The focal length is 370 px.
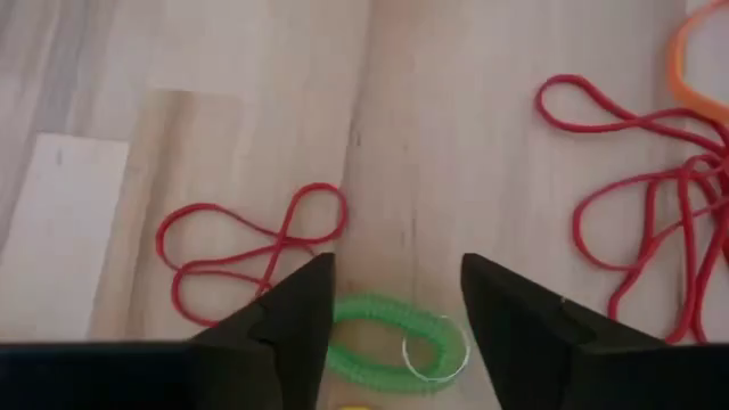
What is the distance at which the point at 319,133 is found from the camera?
15.5 cm

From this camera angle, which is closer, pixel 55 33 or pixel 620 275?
pixel 620 275

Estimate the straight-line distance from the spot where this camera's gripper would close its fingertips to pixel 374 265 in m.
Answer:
0.038

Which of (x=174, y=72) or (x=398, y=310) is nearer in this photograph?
(x=398, y=310)

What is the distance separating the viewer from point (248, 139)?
0.155 metres

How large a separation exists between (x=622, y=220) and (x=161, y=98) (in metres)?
0.199

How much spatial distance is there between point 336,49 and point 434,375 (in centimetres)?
13.8

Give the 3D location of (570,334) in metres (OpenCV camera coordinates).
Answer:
(0.034, 0.021, 0.061)

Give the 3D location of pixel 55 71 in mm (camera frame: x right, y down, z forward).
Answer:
(-139, -61, 162)

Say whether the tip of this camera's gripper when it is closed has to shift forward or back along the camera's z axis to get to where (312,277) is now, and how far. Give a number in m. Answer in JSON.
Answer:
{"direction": "back", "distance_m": 0.021}

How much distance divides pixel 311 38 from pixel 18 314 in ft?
0.542

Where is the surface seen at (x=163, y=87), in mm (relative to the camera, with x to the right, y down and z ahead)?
(-89, -53, 160)

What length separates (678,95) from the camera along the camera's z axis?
6.05 inches

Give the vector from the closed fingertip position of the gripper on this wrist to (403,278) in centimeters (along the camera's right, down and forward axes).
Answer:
(0.4, 0.8, 3.6)

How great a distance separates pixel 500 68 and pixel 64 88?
191 mm

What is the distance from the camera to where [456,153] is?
15.2 cm

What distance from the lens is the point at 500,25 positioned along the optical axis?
6.33 inches

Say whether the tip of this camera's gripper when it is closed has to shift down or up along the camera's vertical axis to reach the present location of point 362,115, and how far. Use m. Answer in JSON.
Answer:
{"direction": "up", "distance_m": 0.058}

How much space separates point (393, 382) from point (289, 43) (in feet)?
0.477

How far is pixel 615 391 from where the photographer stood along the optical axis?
0.162 feet

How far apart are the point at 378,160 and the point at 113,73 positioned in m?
0.124

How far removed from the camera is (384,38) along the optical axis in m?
0.161

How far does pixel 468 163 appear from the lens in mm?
152

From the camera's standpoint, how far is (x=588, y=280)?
0.471 feet
